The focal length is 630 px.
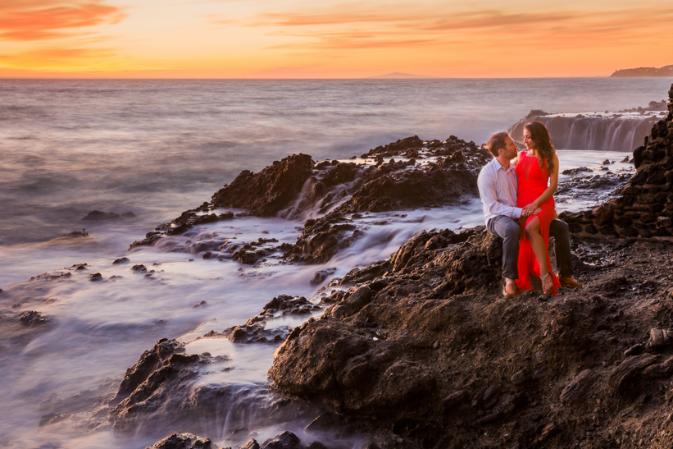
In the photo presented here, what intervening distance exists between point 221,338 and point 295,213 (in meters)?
8.83

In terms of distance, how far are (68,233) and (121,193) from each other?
301 inches

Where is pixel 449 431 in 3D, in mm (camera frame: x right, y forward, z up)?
(1057, 5834, -1927)

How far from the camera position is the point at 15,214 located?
24.8 metres

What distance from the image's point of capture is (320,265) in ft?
43.0

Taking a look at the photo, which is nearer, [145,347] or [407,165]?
[145,347]

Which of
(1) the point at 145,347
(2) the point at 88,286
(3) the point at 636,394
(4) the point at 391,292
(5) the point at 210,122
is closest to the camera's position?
(3) the point at 636,394

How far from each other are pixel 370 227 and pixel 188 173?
2171 centimetres

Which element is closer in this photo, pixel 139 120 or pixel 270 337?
pixel 270 337

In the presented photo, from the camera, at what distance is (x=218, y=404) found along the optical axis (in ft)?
24.5

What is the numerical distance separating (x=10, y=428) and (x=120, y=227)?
578 inches

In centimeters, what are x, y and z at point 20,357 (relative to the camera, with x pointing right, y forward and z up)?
(-554, 1122, -233)

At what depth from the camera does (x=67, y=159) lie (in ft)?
121

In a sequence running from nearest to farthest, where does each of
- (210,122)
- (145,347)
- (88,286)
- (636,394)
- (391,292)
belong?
(636,394) → (391,292) → (145,347) → (88,286) → (210,122)

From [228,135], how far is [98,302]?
35949mm

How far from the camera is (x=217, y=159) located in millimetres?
38053

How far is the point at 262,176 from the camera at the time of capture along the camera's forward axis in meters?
19.9

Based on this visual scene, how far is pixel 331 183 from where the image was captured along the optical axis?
18420mm

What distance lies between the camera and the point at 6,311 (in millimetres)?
13283

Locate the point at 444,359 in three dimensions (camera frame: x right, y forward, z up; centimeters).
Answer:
(112, 649, -140)

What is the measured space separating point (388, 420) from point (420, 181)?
10645 millimetres

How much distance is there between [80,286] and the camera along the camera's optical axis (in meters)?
14.3

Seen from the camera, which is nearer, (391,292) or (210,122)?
(391,292)
